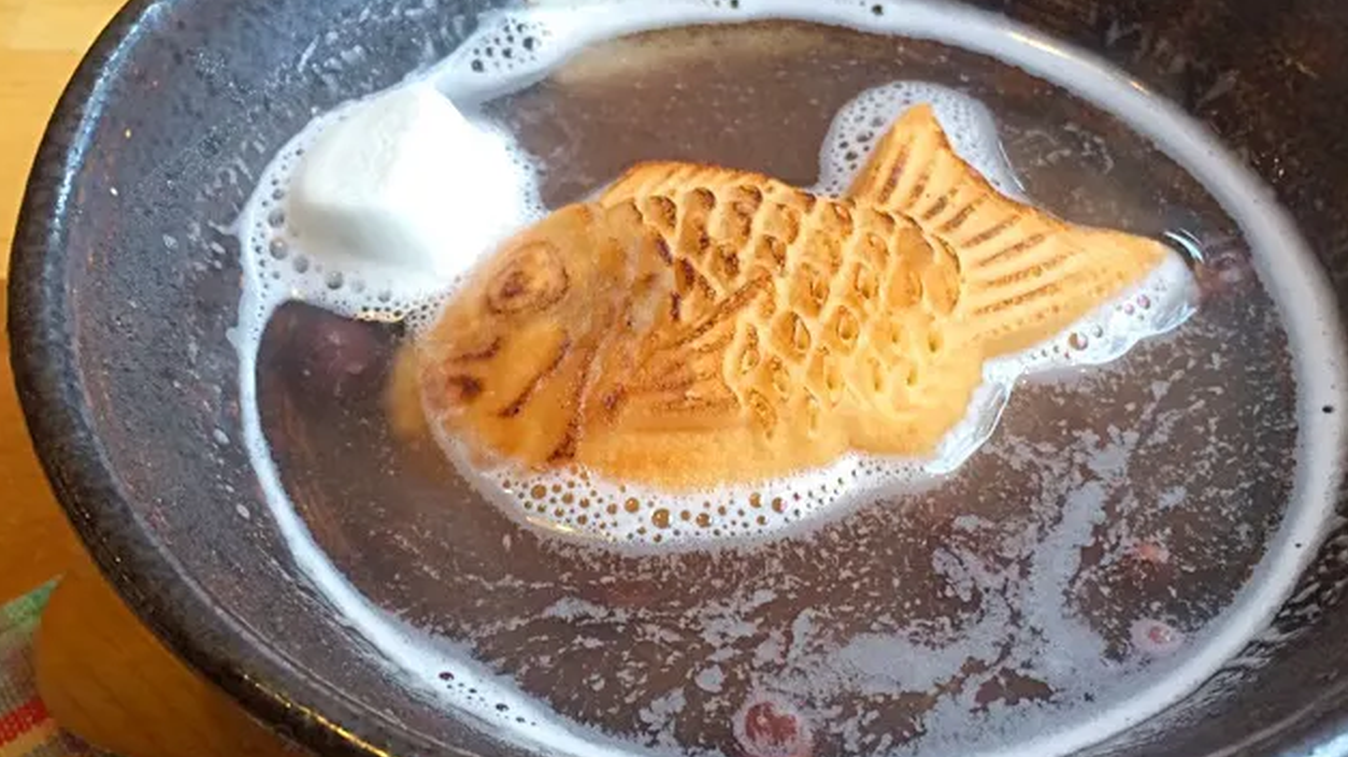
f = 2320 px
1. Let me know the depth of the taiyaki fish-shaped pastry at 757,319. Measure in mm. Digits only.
266
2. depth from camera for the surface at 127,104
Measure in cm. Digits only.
26.3
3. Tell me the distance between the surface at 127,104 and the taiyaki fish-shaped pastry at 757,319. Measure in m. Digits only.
0.075
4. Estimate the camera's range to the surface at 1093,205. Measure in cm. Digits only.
29.6
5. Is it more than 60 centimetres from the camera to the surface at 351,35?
no
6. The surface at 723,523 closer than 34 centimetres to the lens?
yes
